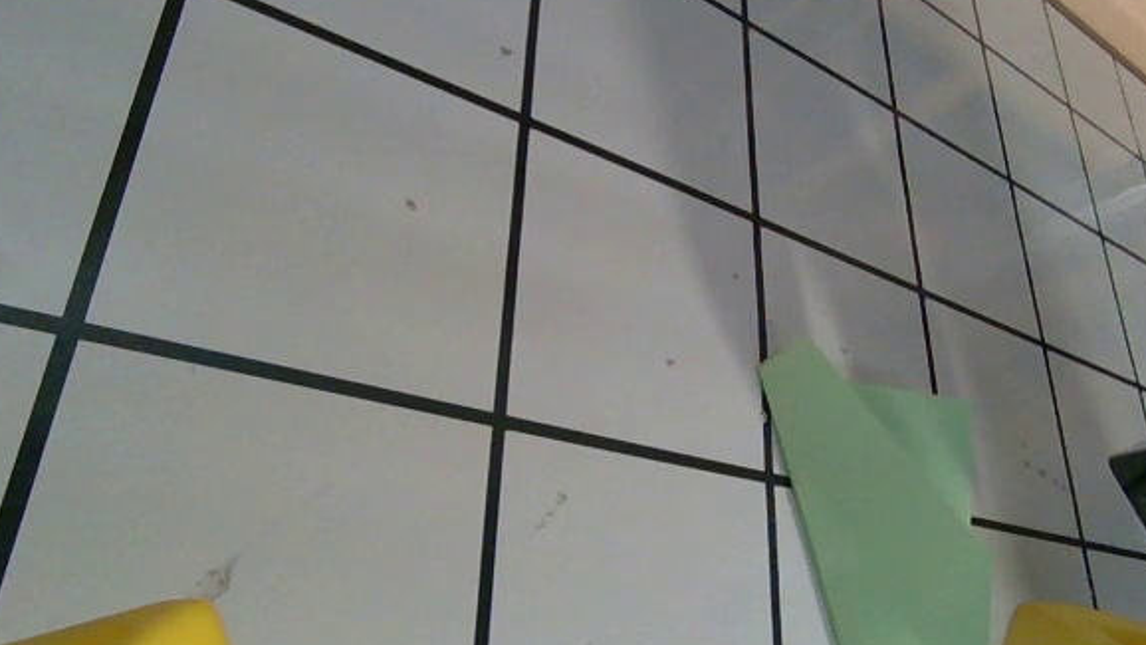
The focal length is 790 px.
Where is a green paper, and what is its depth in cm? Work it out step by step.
Location: (875, 455)
Edge pixels: (824, 603), (985, 559)
Apparent span = √((985 - 824)² + (603 - 559)²) = 167 px
Physical span ≈ 5.3 cm
Distance from the camera = focal length × physical span / apparent span = 790 × 5.3 / 167 = 25.1 cm
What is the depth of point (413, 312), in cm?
20.7
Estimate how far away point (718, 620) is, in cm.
23.1
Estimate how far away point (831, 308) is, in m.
0.31
